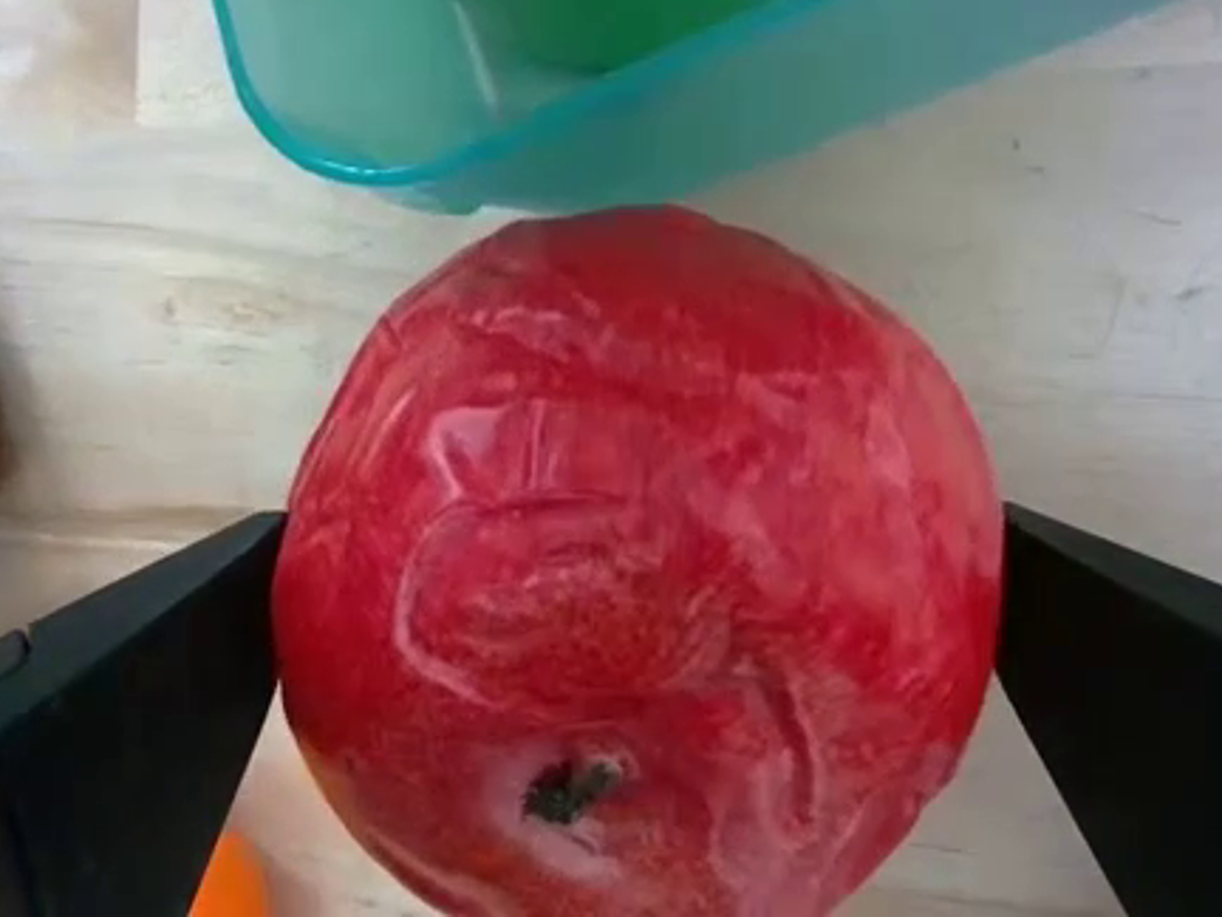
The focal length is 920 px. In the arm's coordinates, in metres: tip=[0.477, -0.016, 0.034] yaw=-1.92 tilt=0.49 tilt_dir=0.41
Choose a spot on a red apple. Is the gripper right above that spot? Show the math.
Red apple: pixel (637, 575)
Going straight down, the gripper lands at: (655, 562)
Offset right in the picture: about 0.008 m
Offset up in the picture: about 0.006 m
Picture right, in the arm's axes = (cos(yaw), sin(yaw)) = (cos(-1.92), sin(-1.92)) = (-0.342, -0.940)
Picture up, in the arm's axes = (-sin(yaw), cos(yaw)) = (0.940, -0.342)
Move = offset right * picture right + offset up * picture up = 0.008 * (-0.342, -0.940) + 0.006 * (0.940, -0.342) = (0.003, -0.010) m
New position = tip + move = (0.477, -0.016) + (0.003, -0.010) = (0.480, -0.026) m
Distance to move = sqrt(0.003^2 + (-0.010)^2) = 0.010 m
Lined up (within 0.02 m)? 0.010 < 0.02, so yes
